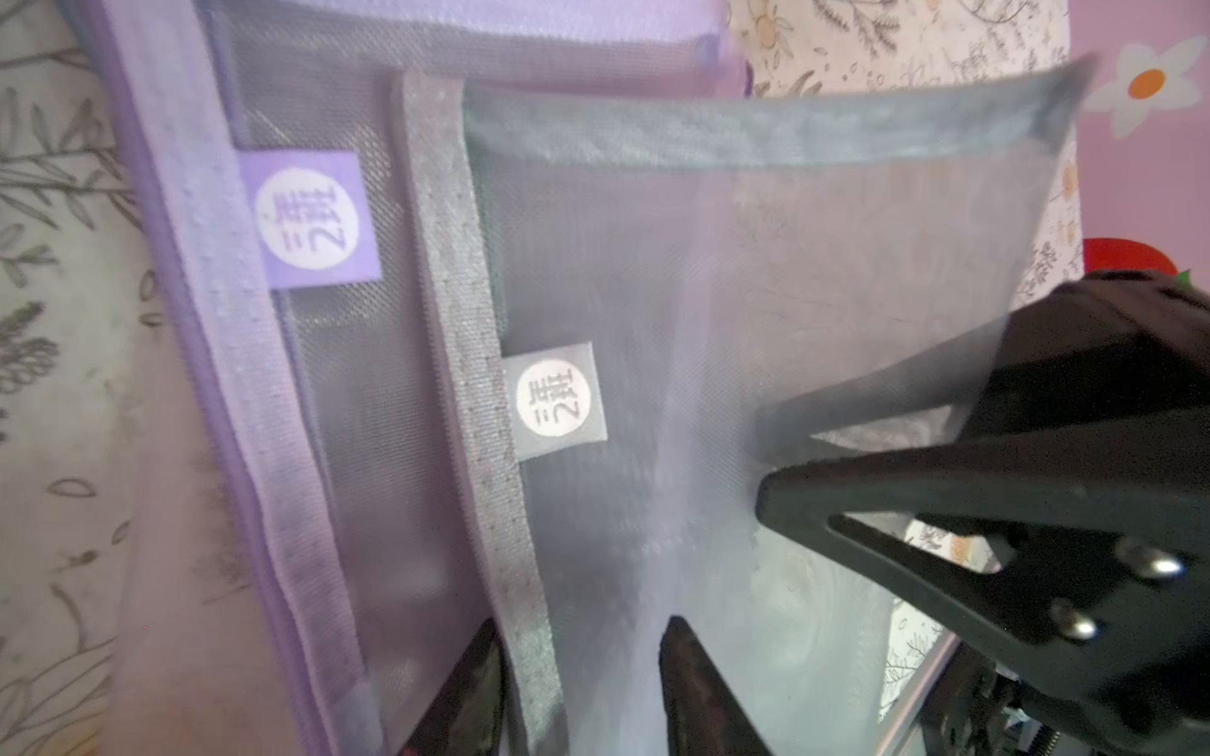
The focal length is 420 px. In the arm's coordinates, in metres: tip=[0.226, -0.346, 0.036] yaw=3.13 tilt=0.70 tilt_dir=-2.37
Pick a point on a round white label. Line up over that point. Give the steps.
Round white label: pixel (308, 227)
Going straight down, the gripper lands at: (550, 592)
Error right in the image ≈ -0.054 m
Error up in the image ≈ 0.079 m
Image right, in the arm's axes = (cos(yaw), sin(yaw)) = (cos(3.13), sin(3.13)) = (-1.000, 0.012)
Image up, in the arm's axes = (-sin(yaw), cos(yaw)) = (-0.012, -1.000)
Move = error right * image right + error up * image up = -0.054 * (-1.000, 0.012) + 0.079 * (-0.012, -1.000) = (0.053, -0.080) m
Target = tip + move = (0.226, -0.346) + (0.053, -0.080) = (0.279, -0.426) m
Length of the move = sqrt(0.053^2 + (-0.080)^2) = 0.096 m
Already lined up (within 0.02 m)? 0.096 >= 0.02, so no
